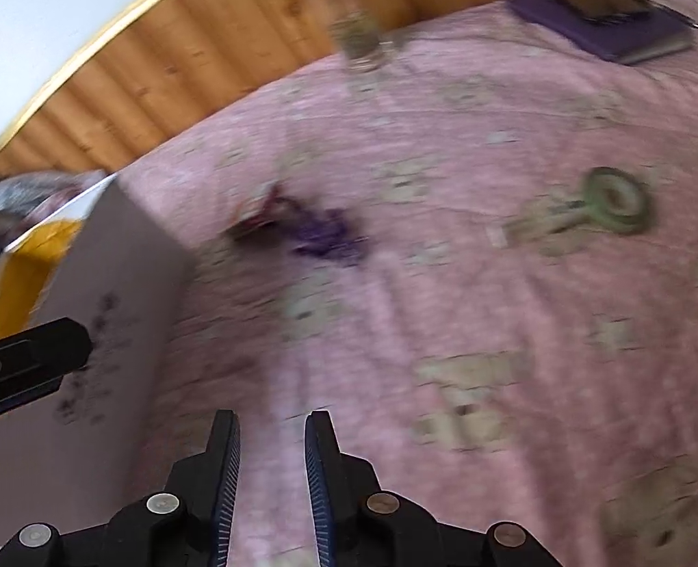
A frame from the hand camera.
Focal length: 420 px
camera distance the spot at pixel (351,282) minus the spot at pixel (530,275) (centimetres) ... 5.6
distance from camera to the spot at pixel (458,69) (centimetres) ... 38.9
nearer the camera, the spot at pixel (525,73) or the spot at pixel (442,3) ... spot at pixel (525,73)
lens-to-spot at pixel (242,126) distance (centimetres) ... 53.2
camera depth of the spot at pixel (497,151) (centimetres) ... 29.9
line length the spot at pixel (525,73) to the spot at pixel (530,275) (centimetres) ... 23.1
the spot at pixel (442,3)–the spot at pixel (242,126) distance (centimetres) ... 33.3
